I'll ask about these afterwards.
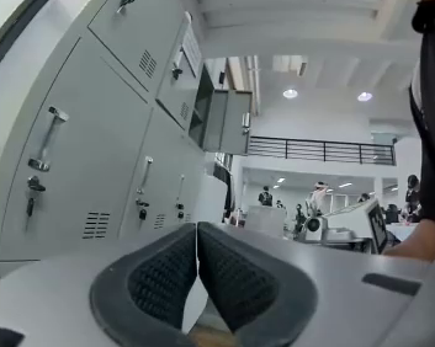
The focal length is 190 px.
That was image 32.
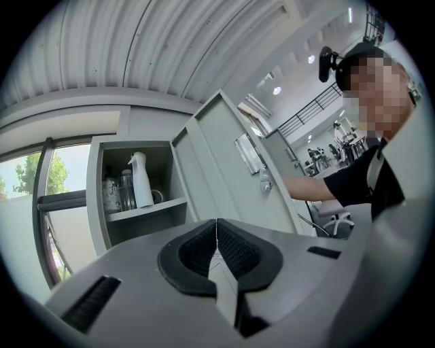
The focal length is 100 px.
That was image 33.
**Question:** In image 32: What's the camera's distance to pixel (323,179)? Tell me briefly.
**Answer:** The depth of pixel (323,179) is 6.81 m.

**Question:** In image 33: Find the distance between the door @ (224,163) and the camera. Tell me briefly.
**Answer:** The camera is separated from the door @ (224,163) by 0.26 m.

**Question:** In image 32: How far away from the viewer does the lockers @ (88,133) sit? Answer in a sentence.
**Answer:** From the look of it, the lockers @ (88,133) are 0.31 m from the camera.

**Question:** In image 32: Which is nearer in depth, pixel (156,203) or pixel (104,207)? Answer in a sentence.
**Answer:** Between pixel (156,203) and pixel (104,207), the one closer to the camera is pixel (104,207).

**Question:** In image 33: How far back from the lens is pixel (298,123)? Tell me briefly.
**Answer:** The camera is separated from pixel (298,123) by 4.57 m.

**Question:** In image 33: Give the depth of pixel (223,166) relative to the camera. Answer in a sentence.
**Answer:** Relative to the camera, pixel (223,166) sits at a depth of 0.26 m.

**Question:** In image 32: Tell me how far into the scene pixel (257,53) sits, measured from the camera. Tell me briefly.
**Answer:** Along the camera's viewing axis, pixel (257,53) is 1.64 m out.

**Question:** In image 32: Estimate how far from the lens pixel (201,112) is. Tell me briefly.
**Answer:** In camera coordinates, pixel (201,112) has a depth of 1.10 m.

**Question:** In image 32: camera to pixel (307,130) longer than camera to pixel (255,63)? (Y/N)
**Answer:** Y

